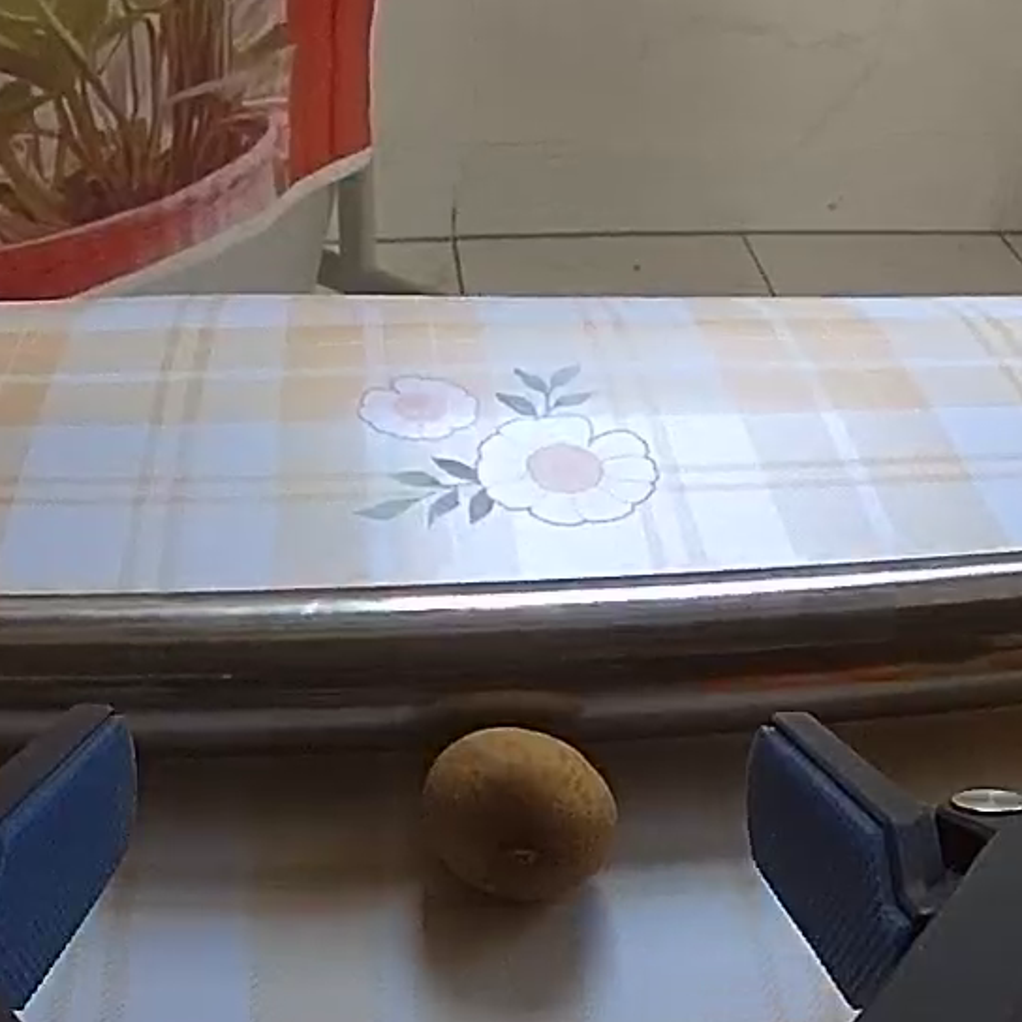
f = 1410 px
(1) Determine the physical width of the small brown kiwi at (517,816). Report lengths in centimetres. Leave out the unit.
Solution: 2.8
(2) From this vantage point, how far off is the small brown kiwi at (517,816)? Report lengths in centimetres. Leave out the unit.
Solution: 19.9
